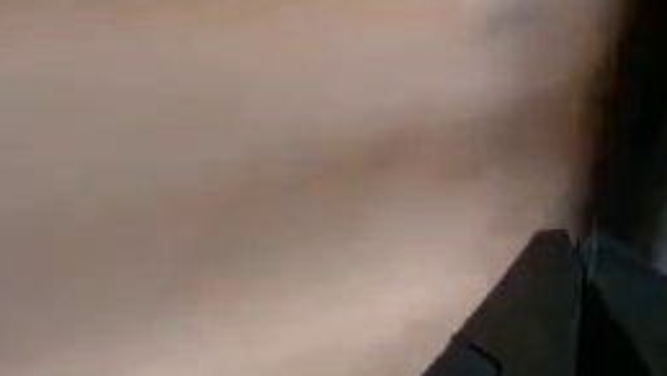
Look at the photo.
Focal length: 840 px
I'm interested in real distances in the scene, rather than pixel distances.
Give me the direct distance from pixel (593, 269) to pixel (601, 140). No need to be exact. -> 43 mm
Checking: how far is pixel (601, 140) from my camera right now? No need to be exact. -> 126 mm
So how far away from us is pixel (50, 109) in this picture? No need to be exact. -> 86 mm
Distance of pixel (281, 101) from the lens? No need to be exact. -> 97 mm
